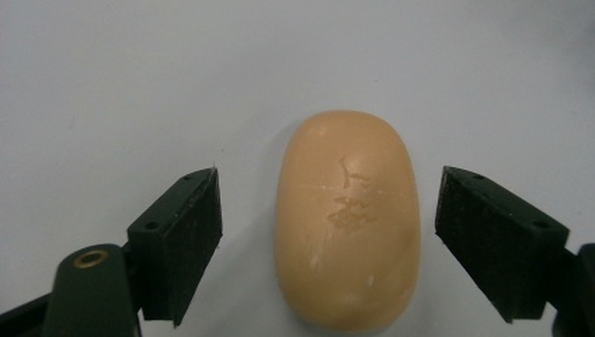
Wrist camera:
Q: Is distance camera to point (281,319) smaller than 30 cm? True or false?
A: True
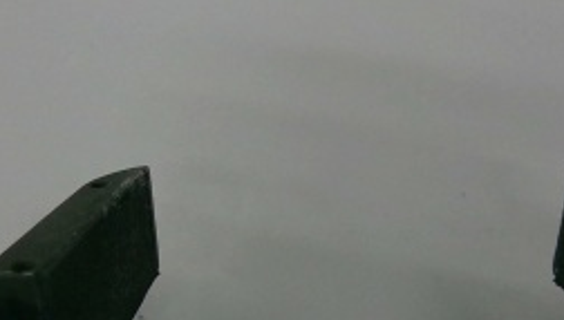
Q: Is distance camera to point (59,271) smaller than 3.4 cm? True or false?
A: False
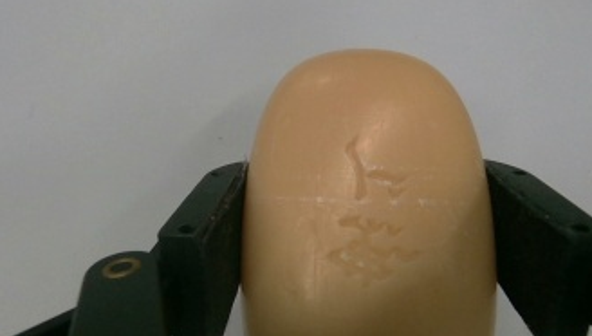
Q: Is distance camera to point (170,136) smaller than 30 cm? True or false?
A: True
